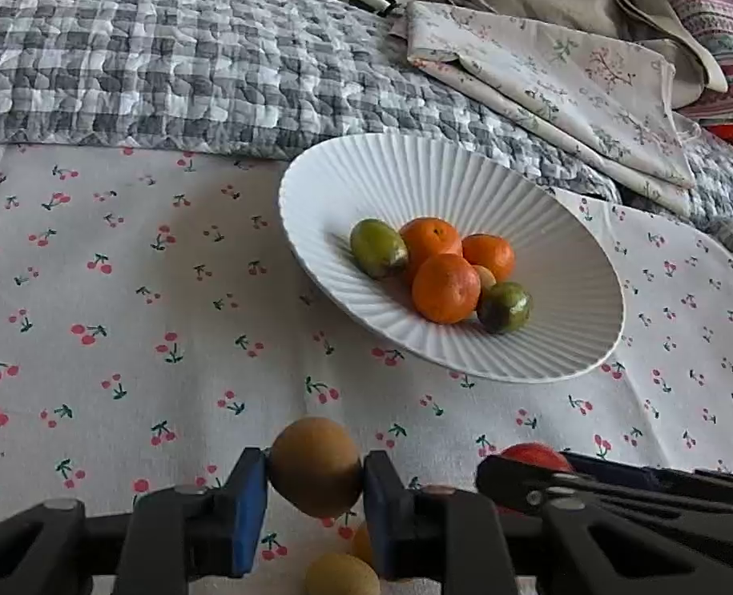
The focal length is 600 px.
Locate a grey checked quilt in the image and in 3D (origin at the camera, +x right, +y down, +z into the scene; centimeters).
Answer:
[82,42], at (-19.5, -18.3, 35.7)

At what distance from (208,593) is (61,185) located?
0.868ft

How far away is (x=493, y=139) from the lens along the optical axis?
457 millimetres

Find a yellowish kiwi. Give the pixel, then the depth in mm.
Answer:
(341,583), 194 mm

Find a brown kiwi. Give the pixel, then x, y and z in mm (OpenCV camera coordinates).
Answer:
[316,467], at (-12, 40, 137)

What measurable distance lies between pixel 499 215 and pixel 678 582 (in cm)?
35.2

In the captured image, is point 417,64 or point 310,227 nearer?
point 310,227

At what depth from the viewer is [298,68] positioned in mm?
417

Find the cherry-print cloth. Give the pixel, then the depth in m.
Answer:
(2, 306), 0.257 m

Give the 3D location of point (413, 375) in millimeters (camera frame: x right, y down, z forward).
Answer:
(24, 40, 305)

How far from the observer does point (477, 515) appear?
94 millimetres

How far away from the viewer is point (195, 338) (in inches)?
10.95

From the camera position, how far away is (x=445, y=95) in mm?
461

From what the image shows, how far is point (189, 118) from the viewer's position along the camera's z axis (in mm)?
374

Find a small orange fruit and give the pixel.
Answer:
(364, 541)

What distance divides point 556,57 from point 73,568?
64.5 centimetres

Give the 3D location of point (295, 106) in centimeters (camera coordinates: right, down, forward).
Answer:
(-4.8, -13.4, 40.2)

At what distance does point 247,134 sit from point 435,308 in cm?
18.2

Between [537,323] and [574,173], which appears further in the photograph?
[574,173]

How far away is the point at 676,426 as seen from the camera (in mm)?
334

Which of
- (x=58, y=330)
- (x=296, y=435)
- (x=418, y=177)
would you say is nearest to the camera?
(x=296, y=435)

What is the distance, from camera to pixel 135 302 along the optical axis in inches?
11.29
